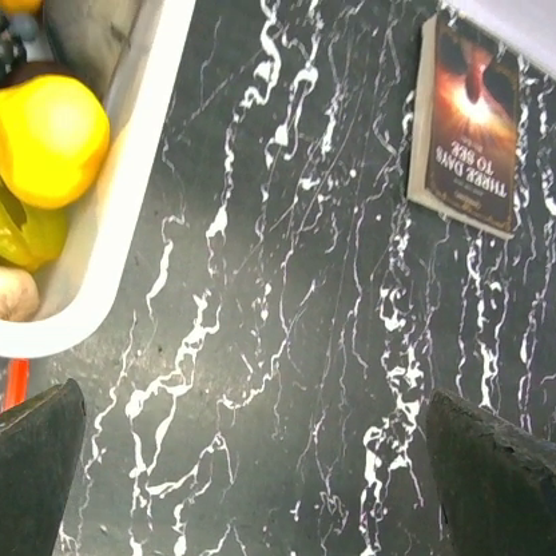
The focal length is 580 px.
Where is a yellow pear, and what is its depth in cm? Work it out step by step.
Location: (35, 123)
Edge pixels: (6, 88), (89, 186)
Size in the image = √((89 - 6)² + (186 - 88)²) = 128 px
Physical size ≈ 6.8 cm
Depth = focal length · physical size / size in the image = 580 · 6.8 / 128 = 30.8 cm
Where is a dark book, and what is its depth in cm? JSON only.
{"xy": [464, 120], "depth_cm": 61.6}
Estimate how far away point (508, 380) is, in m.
0.606
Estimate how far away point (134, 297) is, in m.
0.436
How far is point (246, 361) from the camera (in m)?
0.471
